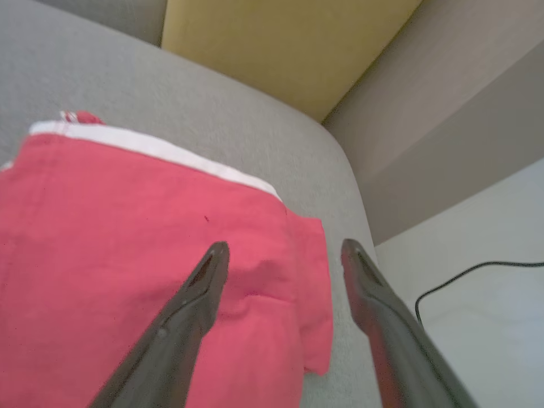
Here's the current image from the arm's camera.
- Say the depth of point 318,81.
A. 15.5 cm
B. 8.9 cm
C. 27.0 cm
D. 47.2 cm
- D
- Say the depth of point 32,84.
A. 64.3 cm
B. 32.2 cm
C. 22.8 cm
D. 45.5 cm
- C
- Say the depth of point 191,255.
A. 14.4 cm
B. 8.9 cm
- A
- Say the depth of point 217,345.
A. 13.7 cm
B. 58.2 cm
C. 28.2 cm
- A
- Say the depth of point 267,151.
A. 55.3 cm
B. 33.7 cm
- B
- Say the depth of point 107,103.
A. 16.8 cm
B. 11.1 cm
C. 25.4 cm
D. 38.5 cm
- C
